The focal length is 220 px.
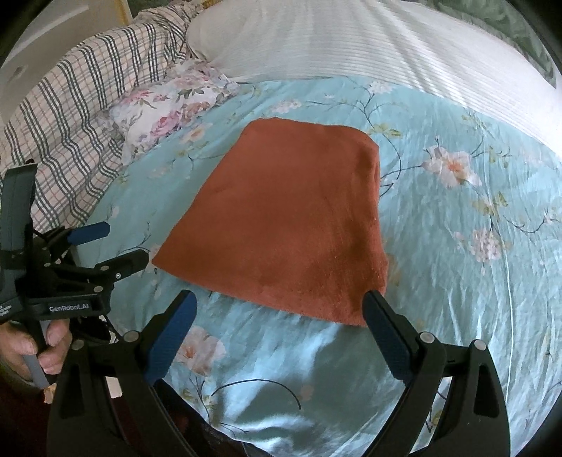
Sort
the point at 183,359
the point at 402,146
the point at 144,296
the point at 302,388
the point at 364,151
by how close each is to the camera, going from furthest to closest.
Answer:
the point at 402,146 → the point at 364,151 → the point at 144,296 → the point at 183,359 → the point at 302,388

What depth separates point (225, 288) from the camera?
0.643 feet

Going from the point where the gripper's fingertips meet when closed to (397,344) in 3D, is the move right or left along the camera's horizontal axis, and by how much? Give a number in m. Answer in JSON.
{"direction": "right", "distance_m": 0.047}

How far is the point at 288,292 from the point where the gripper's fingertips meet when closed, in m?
0.05

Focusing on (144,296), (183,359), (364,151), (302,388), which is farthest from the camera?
(364,151)

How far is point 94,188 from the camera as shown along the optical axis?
17.01 inches

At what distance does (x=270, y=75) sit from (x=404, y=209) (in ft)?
1.91

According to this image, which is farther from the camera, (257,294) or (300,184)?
(300,184)

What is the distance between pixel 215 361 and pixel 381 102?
541 millimetres

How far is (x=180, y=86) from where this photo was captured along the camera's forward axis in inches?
21.10

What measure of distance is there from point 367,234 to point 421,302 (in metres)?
0.08

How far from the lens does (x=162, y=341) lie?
71 mm

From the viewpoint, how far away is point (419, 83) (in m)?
0.36

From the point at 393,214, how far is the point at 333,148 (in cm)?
12.2

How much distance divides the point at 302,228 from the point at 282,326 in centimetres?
9.5

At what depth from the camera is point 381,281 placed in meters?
0.16

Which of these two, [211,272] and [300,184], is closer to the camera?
[211,272]

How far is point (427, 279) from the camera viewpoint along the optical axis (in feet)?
0.56

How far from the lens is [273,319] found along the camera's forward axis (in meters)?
0.19

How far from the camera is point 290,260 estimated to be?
0.19 metres

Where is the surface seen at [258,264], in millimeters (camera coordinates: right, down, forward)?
(-18, 29, 197)

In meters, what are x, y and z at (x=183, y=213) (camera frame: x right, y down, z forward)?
(-0.149, -0.030, 0.318)

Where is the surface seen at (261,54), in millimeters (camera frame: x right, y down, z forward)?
(-51, -538, 491)

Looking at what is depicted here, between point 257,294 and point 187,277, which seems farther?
point 187,277

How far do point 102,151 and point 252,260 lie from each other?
614 millimetres

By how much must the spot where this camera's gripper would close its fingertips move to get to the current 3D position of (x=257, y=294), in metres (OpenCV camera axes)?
(-0.020, 0.018, 0.056)

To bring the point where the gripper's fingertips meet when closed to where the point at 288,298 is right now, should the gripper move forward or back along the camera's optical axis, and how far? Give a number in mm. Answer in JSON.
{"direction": "forward", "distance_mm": 48}
